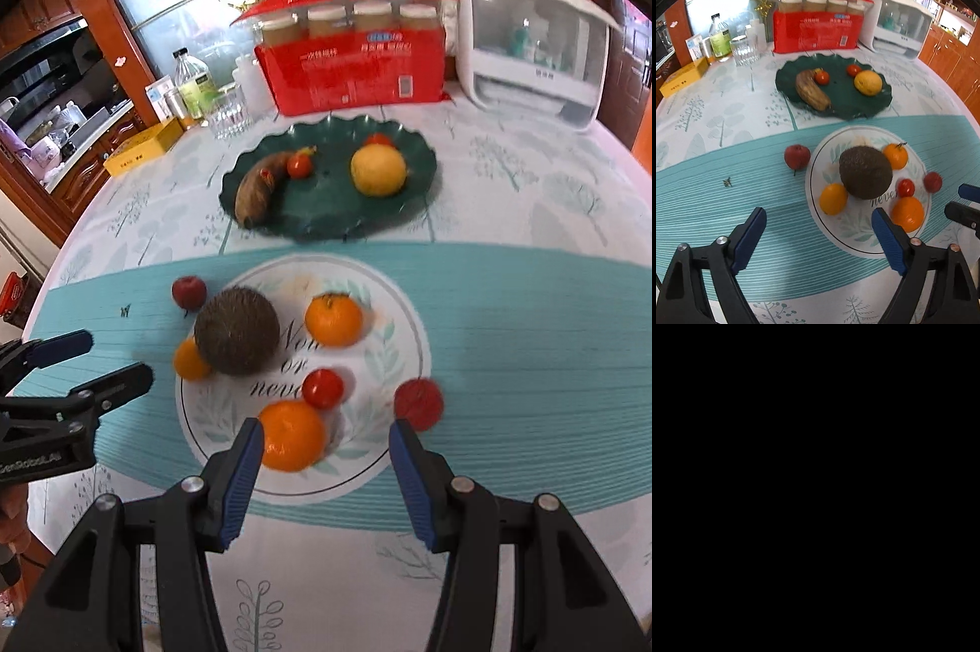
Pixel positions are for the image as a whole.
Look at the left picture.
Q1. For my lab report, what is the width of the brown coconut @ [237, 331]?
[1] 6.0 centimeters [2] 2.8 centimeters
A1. [1]

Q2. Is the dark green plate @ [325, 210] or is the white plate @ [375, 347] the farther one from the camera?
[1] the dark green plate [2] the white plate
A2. [1]

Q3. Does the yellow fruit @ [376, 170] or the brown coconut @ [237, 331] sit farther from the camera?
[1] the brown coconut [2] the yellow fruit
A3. [2]

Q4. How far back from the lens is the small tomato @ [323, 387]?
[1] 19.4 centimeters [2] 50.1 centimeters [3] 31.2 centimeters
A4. [1]

